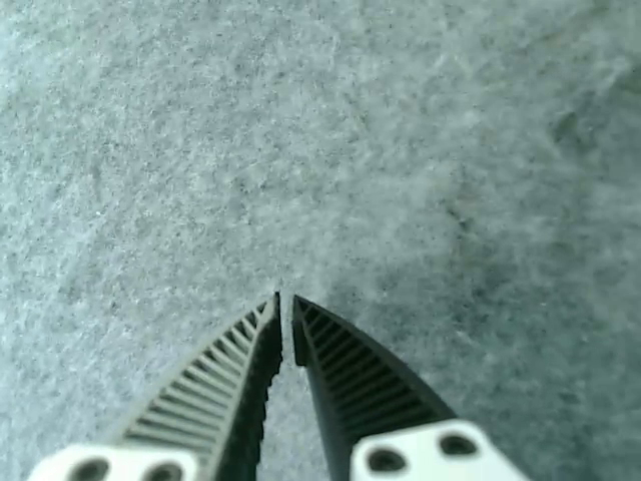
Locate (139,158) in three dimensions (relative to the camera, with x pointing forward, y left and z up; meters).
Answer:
(0.169, 0.067, 0.032)

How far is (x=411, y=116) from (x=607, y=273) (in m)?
0.073

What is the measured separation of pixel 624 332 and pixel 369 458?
0.091 metres

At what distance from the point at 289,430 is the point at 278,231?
0.063 meters

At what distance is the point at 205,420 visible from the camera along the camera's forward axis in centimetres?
8.7

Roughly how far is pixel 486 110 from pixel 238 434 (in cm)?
11.6

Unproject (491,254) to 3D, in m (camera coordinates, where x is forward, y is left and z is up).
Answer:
(0.134, -0.051, -0.003)

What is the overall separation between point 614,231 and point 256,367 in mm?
105

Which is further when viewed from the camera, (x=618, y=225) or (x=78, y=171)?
(x=78, y=171)

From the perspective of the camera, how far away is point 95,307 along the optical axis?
0.165 m

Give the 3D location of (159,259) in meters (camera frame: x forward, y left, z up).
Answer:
(0.161, 0.057, -0.005)

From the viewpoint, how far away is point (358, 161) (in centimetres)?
14.8

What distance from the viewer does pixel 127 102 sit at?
175 mm

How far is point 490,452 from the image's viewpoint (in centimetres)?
7.3

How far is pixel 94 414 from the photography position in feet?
0.519

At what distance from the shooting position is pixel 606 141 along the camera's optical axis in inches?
5.17

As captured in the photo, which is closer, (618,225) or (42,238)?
(618,225)

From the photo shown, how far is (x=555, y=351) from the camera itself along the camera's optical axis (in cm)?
12.6

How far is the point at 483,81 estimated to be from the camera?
14.2cm

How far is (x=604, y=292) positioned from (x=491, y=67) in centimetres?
7.5
